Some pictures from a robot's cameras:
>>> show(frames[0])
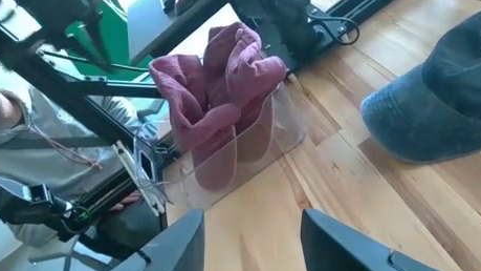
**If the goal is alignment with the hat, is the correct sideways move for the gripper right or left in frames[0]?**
right

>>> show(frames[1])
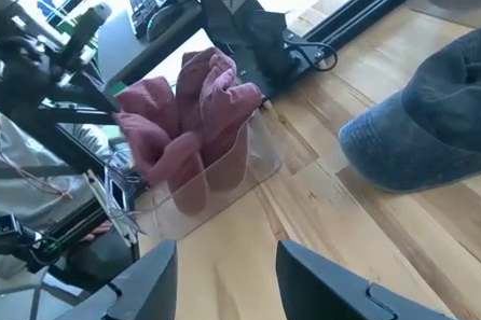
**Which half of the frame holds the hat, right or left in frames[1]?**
right

